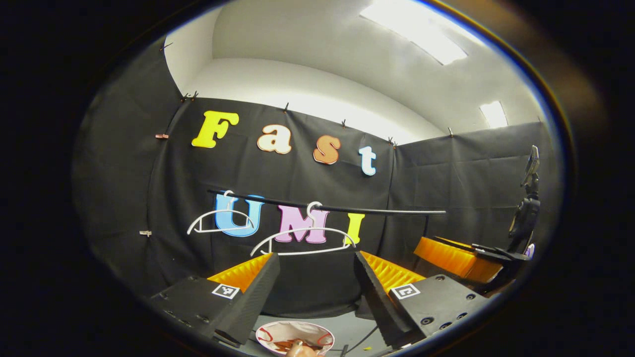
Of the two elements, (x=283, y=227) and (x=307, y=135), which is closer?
(x=283, y=227)

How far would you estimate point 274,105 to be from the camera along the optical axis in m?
1.100

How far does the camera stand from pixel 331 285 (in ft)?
3.118

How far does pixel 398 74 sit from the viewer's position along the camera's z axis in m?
1.514

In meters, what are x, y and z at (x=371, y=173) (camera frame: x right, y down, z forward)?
(0.404, -0.071, 1.127)

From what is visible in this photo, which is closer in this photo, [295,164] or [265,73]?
[295,164]

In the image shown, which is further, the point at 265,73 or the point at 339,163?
the point at 265,73

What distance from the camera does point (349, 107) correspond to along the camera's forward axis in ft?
5.335

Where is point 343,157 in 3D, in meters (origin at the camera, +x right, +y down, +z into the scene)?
(0.187, -0.197, 1.135)

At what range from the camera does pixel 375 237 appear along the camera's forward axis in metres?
1.085

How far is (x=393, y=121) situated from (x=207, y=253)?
7.977 ft

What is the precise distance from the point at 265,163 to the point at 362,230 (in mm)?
847

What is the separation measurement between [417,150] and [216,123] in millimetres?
1507

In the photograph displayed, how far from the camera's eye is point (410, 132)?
5.891 ft

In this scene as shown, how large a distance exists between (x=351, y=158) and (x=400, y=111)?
151.5cm

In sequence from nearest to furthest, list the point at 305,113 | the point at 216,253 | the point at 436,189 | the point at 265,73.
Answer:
the point at 216,253 → the point at 436,189 → the point at 305,113 → the point at 265,73

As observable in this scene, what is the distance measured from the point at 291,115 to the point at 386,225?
1.202 metres

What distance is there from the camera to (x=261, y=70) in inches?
51.80

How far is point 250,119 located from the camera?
3.221ft

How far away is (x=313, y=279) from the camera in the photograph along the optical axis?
3.094 ft

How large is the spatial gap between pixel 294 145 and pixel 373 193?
0.672 metres

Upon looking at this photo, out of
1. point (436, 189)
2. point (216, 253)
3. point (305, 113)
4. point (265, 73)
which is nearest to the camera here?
point (216, 253)

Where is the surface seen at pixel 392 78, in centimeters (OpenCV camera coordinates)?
(107.5, -169.2, 162.5)
